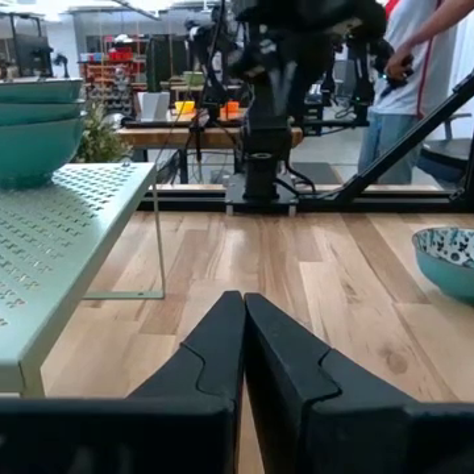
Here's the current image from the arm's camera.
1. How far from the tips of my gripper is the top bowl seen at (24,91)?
~29.3 centimetres.
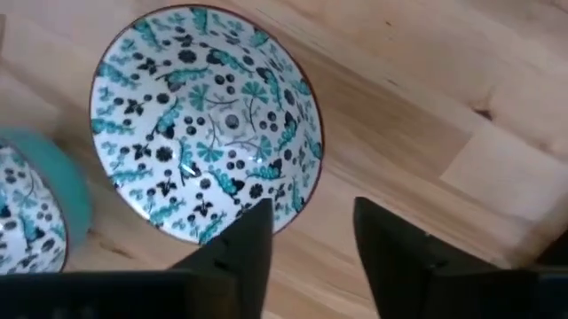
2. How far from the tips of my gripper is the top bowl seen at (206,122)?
~10.1 centimetres.
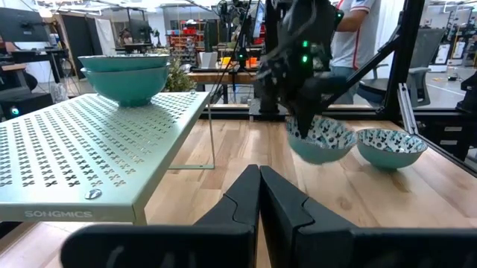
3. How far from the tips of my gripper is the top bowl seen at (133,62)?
~28.8 centimetres.
